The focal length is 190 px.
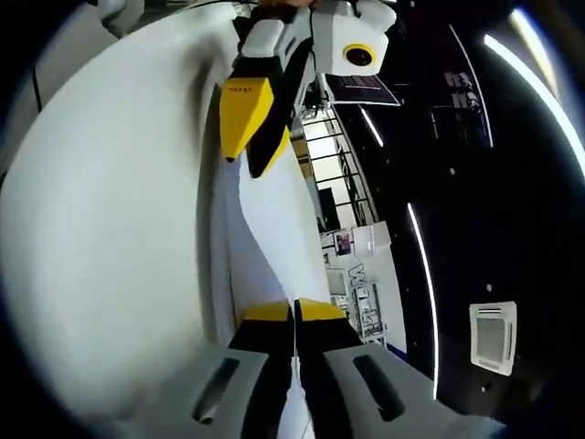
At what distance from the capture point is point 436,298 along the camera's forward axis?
8.806 feet

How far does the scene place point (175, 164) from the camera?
8.4 cm

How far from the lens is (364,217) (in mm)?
5536

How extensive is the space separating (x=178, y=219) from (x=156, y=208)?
0.01 m

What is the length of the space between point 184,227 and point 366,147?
238.86 inches

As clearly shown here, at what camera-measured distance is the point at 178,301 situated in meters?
0.07

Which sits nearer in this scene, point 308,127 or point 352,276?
point 352,276

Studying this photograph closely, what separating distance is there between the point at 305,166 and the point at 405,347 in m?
6.15

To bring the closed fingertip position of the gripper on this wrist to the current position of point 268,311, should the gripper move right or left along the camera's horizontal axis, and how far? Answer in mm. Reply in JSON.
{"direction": "left", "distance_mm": 25}

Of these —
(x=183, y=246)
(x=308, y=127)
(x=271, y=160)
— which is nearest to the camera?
(x=183, y=246)

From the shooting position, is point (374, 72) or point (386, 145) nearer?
point (374, 72)

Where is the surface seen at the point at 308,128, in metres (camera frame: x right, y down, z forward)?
(0.527, -3.026, 6.114)

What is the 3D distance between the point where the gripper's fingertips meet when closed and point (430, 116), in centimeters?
71.7

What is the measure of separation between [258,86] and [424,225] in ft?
12.84

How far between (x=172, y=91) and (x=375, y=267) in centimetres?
554.9

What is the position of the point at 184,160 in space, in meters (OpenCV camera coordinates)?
(-0.060, -0.031, 0.092)

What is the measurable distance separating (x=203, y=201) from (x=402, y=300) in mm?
5788

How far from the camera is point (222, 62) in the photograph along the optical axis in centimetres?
15.7

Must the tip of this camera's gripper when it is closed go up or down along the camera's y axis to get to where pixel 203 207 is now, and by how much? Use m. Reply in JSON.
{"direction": "up", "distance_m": 0.061}

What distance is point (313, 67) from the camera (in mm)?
145

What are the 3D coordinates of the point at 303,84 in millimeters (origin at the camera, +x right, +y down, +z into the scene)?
(10, -120, 145)

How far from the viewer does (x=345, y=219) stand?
5.64 meters

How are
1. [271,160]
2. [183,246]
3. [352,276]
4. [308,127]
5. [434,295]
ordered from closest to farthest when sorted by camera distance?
1. [183,246]
2. [271,160]
3. [434,295]
4. [352,276]
5. [308,127]

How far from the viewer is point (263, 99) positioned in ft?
0.30

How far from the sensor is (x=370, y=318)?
437.8 cm

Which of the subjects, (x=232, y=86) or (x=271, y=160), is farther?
(x=271, y=160)

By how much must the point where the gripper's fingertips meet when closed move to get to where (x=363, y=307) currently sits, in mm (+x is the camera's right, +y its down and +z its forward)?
(1820, 2319, 4267)
